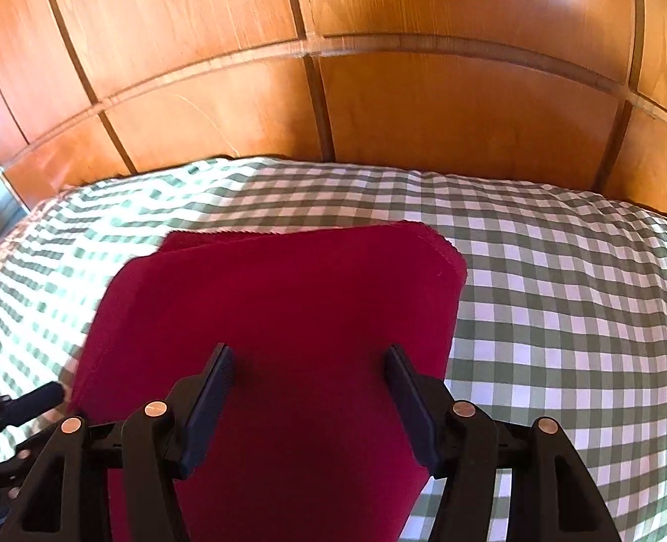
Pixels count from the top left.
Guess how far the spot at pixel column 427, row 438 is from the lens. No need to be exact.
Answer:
about 0.07 m
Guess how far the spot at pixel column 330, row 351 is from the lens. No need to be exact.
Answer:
about 0.13 m
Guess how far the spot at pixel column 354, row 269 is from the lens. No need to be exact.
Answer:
about 0.16 m
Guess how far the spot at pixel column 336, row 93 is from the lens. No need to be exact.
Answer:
about 0.32 m
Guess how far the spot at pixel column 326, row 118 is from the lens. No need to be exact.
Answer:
about 0.35 m
